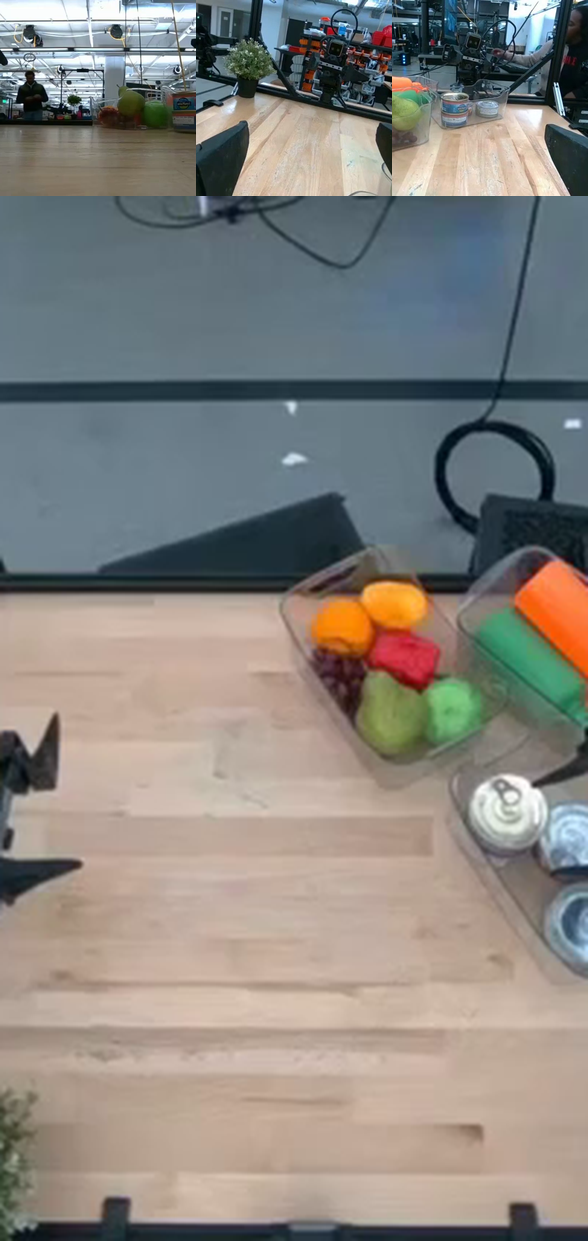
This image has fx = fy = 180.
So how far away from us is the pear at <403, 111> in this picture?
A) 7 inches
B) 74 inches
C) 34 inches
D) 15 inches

D)

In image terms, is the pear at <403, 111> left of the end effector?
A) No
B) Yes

B)

